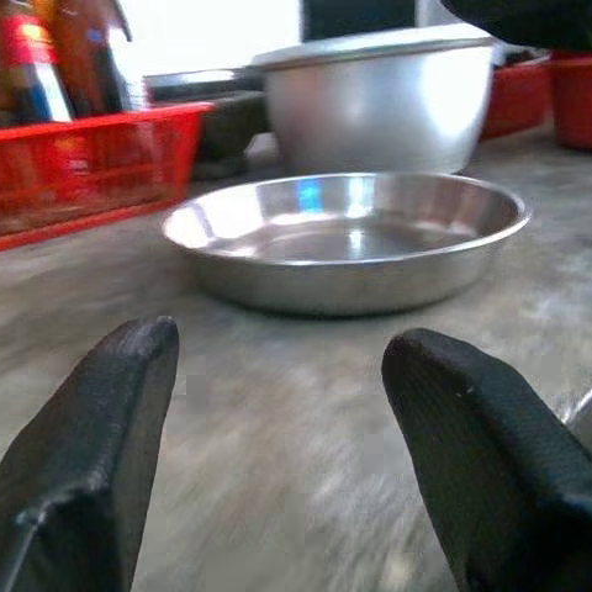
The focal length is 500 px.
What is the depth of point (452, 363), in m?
0.079
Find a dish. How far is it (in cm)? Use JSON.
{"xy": [343, 241], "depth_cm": 30.4}
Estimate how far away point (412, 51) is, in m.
0.364
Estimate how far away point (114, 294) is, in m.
0.276
